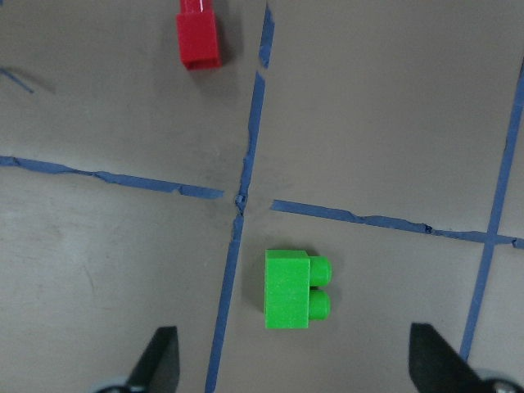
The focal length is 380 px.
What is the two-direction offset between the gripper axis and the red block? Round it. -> 7 centimeters left and 18 centimeters up.
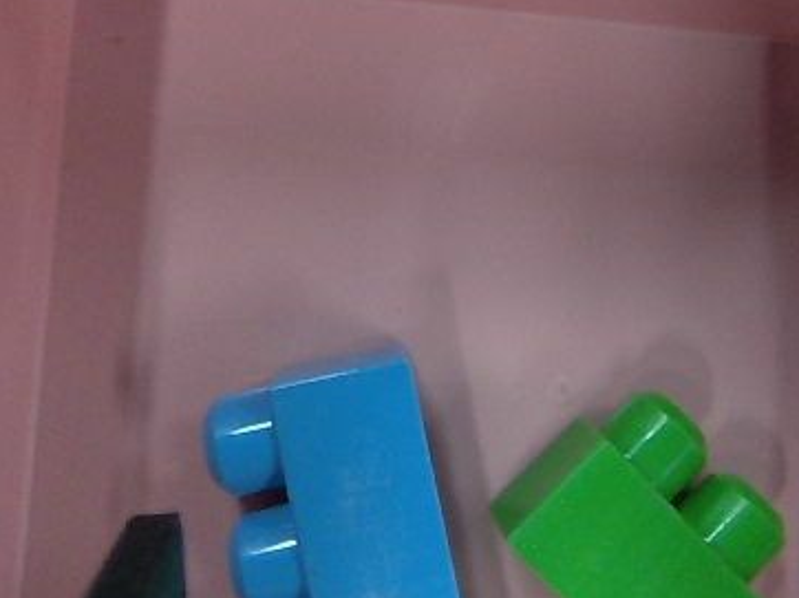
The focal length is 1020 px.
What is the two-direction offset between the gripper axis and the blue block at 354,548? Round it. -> 3 centimeters left and 5 centimeters down.
